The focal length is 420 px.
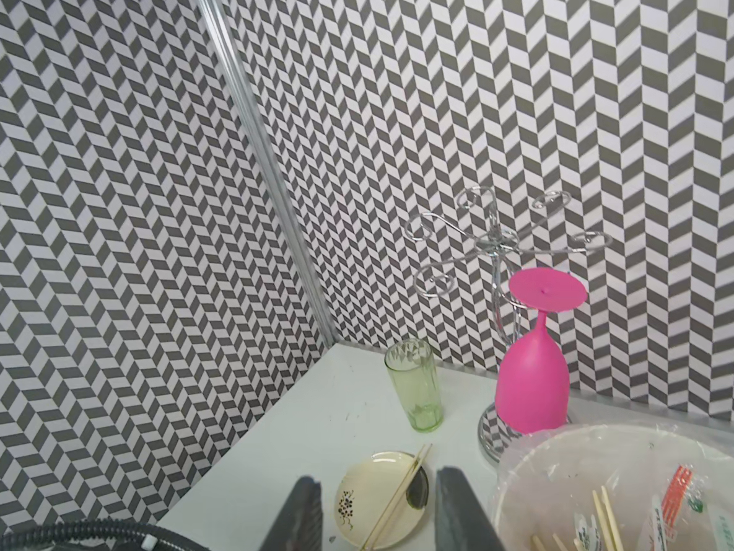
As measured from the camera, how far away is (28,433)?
616 millimetres

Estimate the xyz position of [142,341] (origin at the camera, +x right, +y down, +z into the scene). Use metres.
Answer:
(-0.403, 0.111, 0.736)

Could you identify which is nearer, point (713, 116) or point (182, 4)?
point (713, 116)

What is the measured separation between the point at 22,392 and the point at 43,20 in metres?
0.51

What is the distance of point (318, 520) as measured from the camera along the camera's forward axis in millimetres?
94

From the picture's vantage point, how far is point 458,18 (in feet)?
1.75

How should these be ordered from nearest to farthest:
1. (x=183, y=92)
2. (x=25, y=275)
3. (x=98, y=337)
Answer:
(x=25, y=275) < (x=98, y=337) < (x=183, y=92)

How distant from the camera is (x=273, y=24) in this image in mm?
717

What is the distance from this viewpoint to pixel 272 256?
0.94 metres

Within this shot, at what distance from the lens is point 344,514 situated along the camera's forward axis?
63.7 centimetres

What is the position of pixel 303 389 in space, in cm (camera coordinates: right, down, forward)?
(-14.3, 24.0, 94.6)

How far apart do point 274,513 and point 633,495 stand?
1.754 ft

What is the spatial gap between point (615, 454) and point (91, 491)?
772 millimetres

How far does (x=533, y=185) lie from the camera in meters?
0.59

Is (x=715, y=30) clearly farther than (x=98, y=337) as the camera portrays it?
No

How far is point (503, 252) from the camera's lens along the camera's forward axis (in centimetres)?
65.8

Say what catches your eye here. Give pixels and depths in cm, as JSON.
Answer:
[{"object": "bag-lined bucket", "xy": [563, 442], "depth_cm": 36.2}]

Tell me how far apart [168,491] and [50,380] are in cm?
30.4
